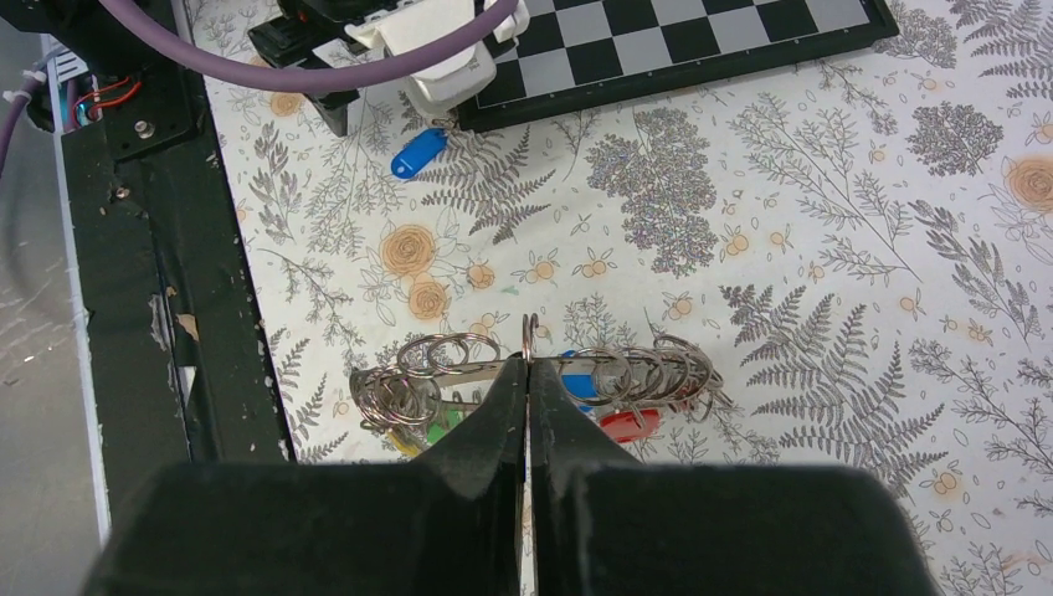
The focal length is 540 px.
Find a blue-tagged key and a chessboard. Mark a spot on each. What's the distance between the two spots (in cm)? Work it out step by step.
Blue-tagged key: at (426, 145), depth ≈ 40.2 cm
Chessboard: at (605, 50), depth ≈ 39.2 cm
Offset across the image ≈ 14.9 cm
Depth offset = 40.2 − 39.2 = 1.0 cm
Distance = √(offset across the image² + depth offset²) = √(14.9² + 1.0²) = 14.9 cm
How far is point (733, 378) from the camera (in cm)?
33.4
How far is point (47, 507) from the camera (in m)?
0.348
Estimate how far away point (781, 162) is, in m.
0.374
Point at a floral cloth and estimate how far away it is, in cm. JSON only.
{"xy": [791, 214], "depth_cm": 36.2}
